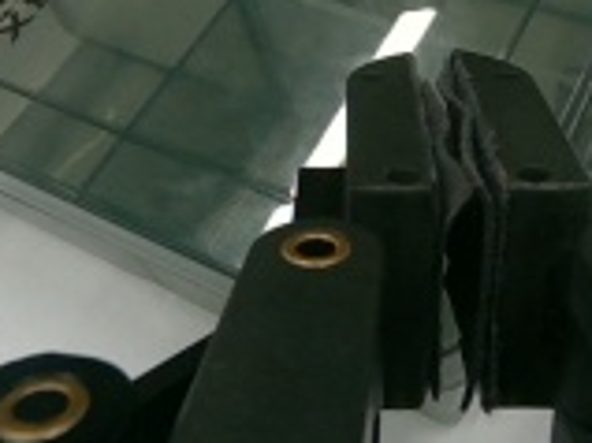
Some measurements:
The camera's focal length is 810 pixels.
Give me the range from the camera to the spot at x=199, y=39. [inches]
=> about 5.7 in
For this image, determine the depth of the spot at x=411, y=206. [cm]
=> about 8.0 cm
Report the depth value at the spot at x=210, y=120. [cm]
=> about 15.2 cm
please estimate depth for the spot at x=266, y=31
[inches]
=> about 6.0 in
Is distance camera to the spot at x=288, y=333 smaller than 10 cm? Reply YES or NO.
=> YES
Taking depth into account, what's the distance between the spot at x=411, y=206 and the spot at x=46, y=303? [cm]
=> about 11.3 cm
